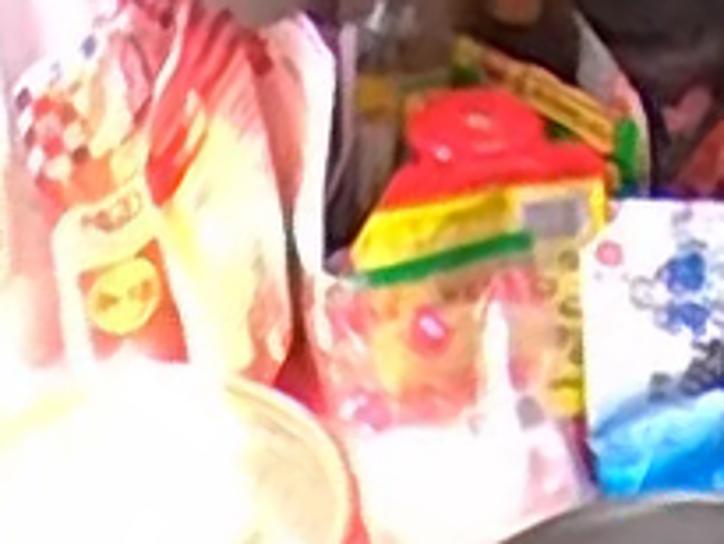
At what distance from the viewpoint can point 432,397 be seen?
0.95 m

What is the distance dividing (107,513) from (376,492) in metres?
0.12

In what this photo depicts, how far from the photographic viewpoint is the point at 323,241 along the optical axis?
0.96m

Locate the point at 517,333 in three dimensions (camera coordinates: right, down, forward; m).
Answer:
(0.072, 0.028, 0.958)

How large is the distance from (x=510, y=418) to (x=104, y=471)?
18.1cm

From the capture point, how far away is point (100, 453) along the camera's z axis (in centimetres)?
92.7

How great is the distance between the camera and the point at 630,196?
96.1 centimetres

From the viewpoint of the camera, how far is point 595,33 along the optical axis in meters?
1.01

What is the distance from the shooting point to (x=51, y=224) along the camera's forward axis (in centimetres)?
96.0

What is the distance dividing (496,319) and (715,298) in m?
0.10

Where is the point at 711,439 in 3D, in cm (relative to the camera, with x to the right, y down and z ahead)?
(16.1, 7.7, 95.7)

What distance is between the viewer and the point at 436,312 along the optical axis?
94.7cm

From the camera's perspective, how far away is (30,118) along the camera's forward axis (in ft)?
2.96

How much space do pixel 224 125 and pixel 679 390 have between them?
0.24 m

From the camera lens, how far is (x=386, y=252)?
944mm

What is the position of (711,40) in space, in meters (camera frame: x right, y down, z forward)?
(0.178, -0.117, 1.043)
